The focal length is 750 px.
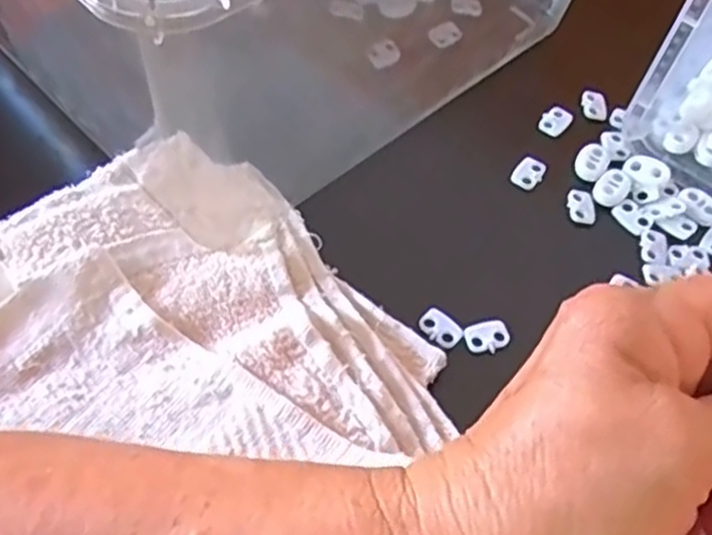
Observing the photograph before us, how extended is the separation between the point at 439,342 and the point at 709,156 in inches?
6.71

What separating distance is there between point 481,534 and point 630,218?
8.72 inches

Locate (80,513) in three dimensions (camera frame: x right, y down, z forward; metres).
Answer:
(-0.074, 0.067, 0.202)

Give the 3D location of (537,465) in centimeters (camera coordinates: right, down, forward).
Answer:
(4.4, 4.8, 18.2)

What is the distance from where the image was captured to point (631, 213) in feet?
1.175

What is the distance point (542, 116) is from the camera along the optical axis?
1.286ft

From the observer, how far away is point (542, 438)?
0.184 metres

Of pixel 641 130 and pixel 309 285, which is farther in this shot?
pixel 641 130

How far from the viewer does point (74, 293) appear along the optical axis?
11.74 inches

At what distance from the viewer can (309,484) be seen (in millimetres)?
201

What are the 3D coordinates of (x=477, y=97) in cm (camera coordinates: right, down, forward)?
(6.4, -8.9, 39.2)

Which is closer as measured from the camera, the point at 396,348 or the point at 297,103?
the point at 396,348

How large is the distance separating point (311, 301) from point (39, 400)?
0.361ft

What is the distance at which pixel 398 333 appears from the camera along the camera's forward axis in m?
0.309

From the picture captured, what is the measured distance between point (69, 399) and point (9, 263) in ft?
0.222

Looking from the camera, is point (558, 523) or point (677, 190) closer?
point (558, 523)

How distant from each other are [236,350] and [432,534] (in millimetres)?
129

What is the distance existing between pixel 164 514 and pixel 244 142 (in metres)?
0.205

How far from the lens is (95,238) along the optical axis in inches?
12.38

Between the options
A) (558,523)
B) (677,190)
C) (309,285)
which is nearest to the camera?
(558,523)

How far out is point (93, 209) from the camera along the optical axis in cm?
32.6

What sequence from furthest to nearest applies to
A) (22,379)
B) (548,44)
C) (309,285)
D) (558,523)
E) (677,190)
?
(548,44) > (677,190) > (309,285) > (22,379) > (558,523)

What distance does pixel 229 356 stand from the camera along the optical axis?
28.9 cm
